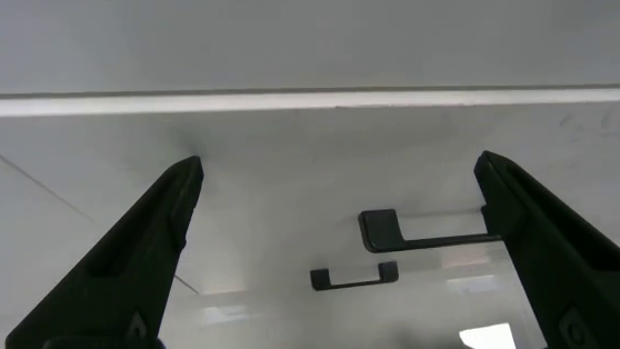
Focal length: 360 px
Find the distance between the handle at <381, 231> and the camera.
approx. 19.1 cm
Which has more distance from the camera: the point at <552, 17> or the point at <105, 152>?
the point at <105, 152>
How far is the point at <528, 236> from where the picture was taken?
approx. 9.5 cm
